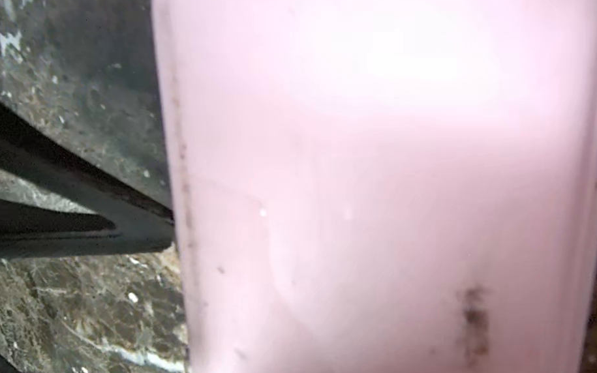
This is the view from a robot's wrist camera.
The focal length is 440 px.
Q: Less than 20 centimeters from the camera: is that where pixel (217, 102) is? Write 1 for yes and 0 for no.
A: 1
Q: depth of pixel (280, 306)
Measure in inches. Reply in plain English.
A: The range from the camera to pixel (280, 306) is 3.5 inches.
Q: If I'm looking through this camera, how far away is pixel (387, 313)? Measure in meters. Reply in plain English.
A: Pixel (387, 313) appears at a camera distance of 0.071 meters.
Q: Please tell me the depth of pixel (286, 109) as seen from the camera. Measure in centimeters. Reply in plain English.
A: In camera coordinates, pixel (286, 109) has a depth of 8.0 centimeters.
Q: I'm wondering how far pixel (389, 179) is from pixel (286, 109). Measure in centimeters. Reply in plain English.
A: In the real scene, pixel (286, 109) and pixel (389, 179) are separated by 2.3 centimeters, point to point.
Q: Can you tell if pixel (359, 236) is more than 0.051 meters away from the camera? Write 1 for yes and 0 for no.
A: 1
